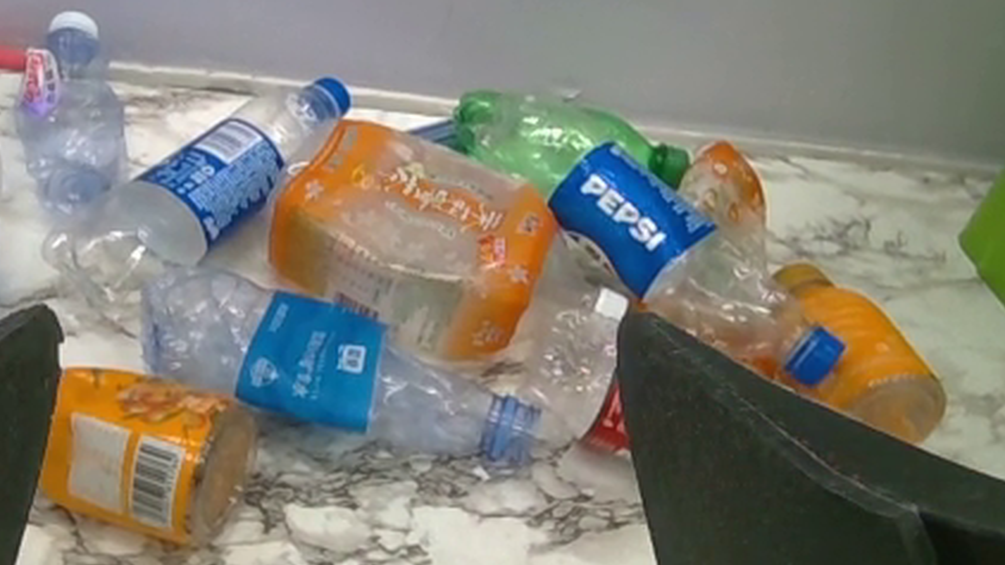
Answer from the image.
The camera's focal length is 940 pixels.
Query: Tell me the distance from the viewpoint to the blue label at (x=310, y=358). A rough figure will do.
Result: The blue label at (x=310, y=358) sits about 44 cm away.
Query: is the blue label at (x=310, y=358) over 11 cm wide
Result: No
